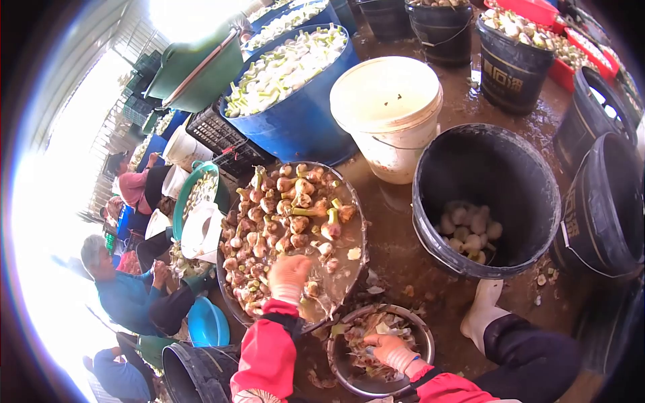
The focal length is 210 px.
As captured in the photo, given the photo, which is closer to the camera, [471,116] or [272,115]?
[272,115]

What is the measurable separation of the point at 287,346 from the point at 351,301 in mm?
382

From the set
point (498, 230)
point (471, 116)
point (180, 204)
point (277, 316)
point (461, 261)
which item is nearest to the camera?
point (461, 261)

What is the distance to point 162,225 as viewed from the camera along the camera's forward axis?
3.635ft

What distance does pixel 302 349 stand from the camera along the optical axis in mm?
668

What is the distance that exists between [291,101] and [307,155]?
35.5 centimetres

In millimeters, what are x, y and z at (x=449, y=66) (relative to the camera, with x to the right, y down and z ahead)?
(605, -789, 852)

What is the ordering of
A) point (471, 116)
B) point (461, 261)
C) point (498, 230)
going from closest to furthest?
point (461, 261)
point (498, 230)
point (471, 116)

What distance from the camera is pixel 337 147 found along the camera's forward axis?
0.874 metres

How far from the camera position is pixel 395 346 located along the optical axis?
0.371 metres

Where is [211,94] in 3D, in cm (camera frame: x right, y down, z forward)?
(-59.5, -51.6, 71.4)

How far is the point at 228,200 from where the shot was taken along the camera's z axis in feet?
4.052

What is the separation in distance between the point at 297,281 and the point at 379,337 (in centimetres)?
23.8

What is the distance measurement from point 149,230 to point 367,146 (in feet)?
5.667

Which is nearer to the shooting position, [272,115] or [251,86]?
[272,115]

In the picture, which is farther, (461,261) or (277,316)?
(277,316)

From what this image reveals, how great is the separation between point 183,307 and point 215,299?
211 mm

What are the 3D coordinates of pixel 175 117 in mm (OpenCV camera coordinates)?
(-2452, -1323, 2125)

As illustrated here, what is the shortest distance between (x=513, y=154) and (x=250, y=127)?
80.3cm

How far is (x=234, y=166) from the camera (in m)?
1.186

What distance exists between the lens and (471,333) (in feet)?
1.361

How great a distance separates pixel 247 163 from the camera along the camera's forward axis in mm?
1063

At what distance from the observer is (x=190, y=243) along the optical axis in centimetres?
81.7
